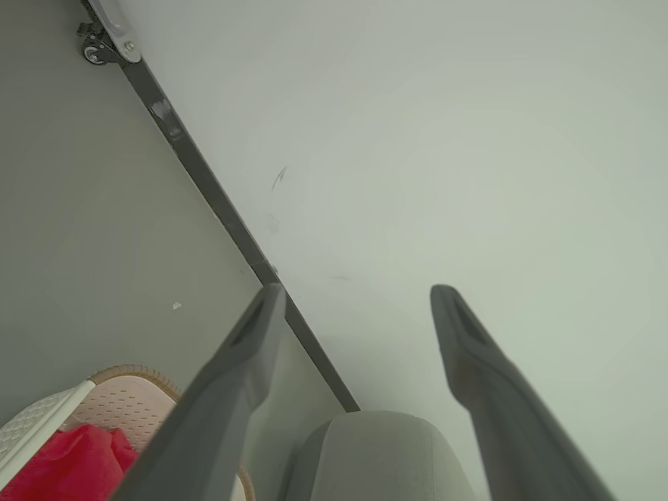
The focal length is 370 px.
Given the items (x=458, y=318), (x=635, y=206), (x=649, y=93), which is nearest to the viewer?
(x=458, y=318)

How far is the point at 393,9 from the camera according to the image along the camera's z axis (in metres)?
0.559

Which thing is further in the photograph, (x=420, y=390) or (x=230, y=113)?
(x=420, y=390)

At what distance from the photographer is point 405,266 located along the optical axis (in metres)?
0.792

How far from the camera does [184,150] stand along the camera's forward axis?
756 mm

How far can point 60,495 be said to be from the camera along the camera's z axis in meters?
0.342

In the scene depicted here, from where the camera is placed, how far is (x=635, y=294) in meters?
0.702

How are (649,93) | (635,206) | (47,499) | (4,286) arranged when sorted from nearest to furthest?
(47,499) → (4,286) → (649,93) → (635,206)

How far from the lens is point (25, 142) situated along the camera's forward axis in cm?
50.4

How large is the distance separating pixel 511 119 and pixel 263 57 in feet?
1.430

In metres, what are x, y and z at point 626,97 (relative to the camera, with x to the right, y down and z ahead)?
(0.469, -0.247, 0.543)

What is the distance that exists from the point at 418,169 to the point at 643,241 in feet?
1.477

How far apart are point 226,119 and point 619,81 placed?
2.212ft

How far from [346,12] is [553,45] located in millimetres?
328

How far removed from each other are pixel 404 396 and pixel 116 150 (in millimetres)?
873

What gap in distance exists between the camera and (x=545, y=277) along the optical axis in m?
0.731

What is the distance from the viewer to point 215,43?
2.099 ft

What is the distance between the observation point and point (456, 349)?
0.273 feet

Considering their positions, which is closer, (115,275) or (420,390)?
(115,275)

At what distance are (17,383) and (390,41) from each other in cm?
67.7

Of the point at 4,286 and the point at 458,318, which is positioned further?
the point at 4,286

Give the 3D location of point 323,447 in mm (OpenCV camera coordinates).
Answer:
(-20, 388, 734)

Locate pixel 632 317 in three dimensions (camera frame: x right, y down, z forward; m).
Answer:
(0.637, 0.144, 0.731)
